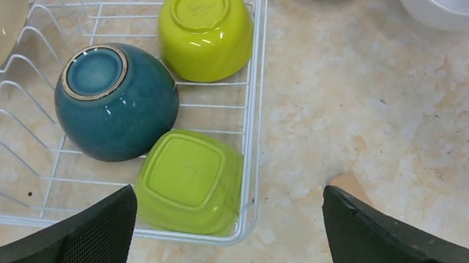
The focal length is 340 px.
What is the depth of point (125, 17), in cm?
40.3
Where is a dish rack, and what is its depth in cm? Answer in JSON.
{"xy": [22, 181], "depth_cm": 36.8}
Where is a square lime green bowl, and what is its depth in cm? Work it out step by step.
Location: (188, 182)
Edges: (182, 231), (195, 131)
Size in the image = √((195 - 182)² + (231 - 131)²) = 101 px
True size ≈ 8.5 cm
Depth = focal length × true size / size in the image = 340 × 8.5 / 101 = 28.6 cm
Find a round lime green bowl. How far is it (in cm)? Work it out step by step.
Location: (204, 18)
Edges: (159, 32), (253, 32)
Size in the image = 253 - 159 = 94 px
True size ≈ 9.6 cm
Depth = focal length × true size / size in the image = 340 × 9.6 / 94 = 34.7 cm
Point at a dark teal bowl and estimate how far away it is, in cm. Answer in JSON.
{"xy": [116, 87], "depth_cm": 28.7}
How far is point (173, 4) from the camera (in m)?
0.34
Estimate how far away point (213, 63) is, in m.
0.34
